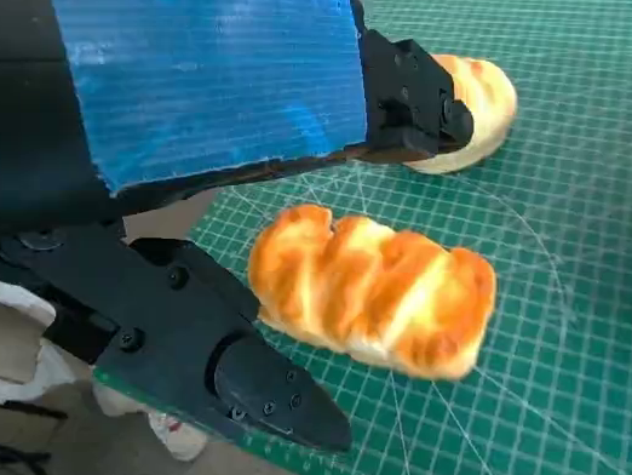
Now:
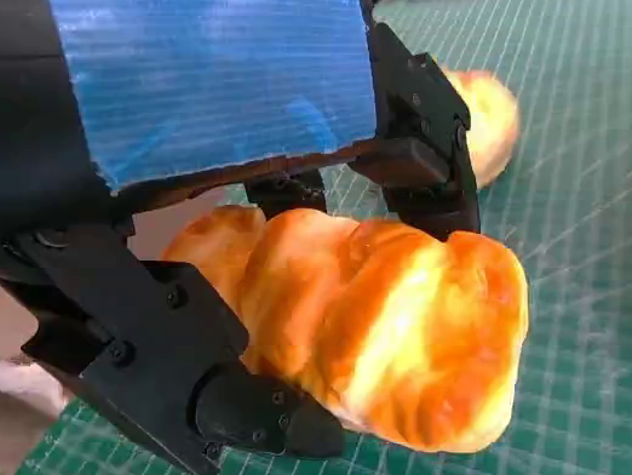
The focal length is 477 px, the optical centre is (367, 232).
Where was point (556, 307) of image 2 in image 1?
[530, 266]
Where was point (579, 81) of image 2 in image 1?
[570, 69]
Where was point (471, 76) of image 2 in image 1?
[481, 63]
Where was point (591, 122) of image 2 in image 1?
[576, 110]
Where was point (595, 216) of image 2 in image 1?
[569, 194]
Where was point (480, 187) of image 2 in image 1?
[475, 161]
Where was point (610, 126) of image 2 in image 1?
[592, 115]
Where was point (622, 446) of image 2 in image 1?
[568, 370]
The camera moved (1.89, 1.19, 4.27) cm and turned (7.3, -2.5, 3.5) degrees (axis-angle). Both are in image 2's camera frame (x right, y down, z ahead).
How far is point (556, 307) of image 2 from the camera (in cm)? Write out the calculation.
Same point in image 1: (530, 266)
Lens distortion: small
With the camera's turn undone = (530, 266) rotated by (-7.3, 2.5, -3.5) degrees = (560, 318)
Parallax in y = 318 - 307 = 11 px
Pixels from centre = 318 - 232 = 86 px
Depth = (focal length · move down - pixels from centre · move ahead) / parallax = (477 · 1.19 - 86 · 4.27) / 11 = (567.63 - 367.22) / 11 = 200.41 / 11 = 18.2 cm
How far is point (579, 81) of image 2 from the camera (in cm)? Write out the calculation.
Same point in image 1: (570, 69)
Lens distortion: small
With the camera's turn undone = (570, 69) rotated by (-7.3, 2.5, -3.5) degrees = (579, 120)
Parallax in y = 120 - 81 = 39 px
Pixels from centre = 120 - 232 = -112 px
Depth = (focal length · move down - pixels from centre · move ahead) / parallax = (477 · 1.19 - (-112) · 4.27) / 39 = (567.63 - (-478.24)) / 39 = 1045.87 / 39 = 26.8 cm
